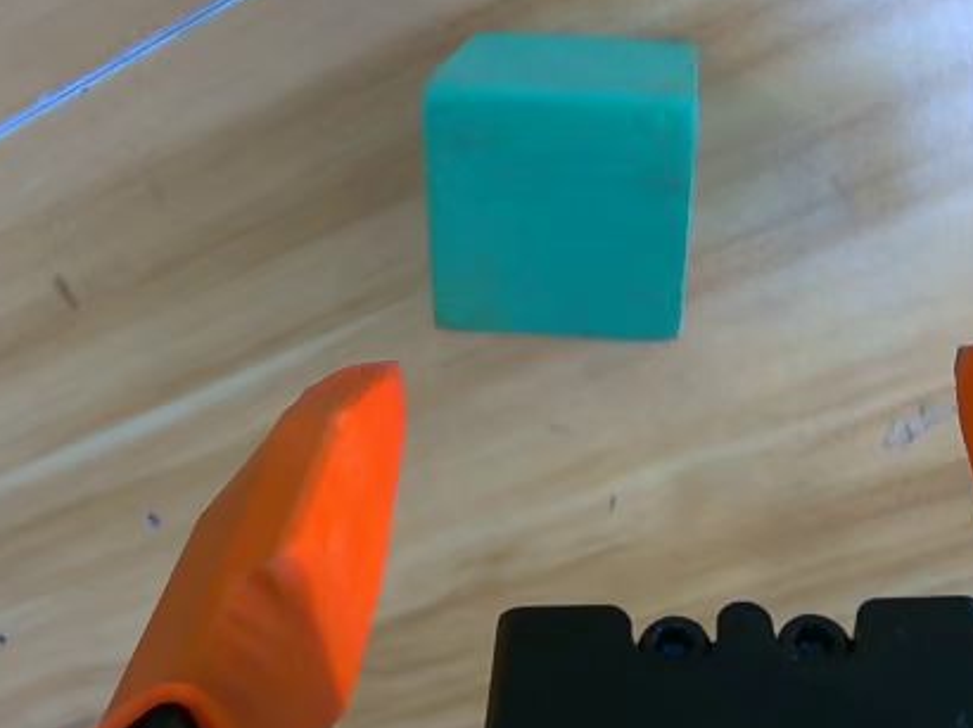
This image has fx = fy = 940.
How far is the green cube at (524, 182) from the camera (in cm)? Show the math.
Physical span ≈ 4.0 cm
Opposite edges: (426, 177), (691, 193)
Apparent span = √((691 − 426)² + (193 − 177)²) = 265 px
Depth = focal length × physical span ÷ apparent span = 940 × 4.0 ÷ 265 = 14.2 cm
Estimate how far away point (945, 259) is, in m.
0.185
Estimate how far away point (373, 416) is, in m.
0.125
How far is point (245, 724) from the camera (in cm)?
8.8
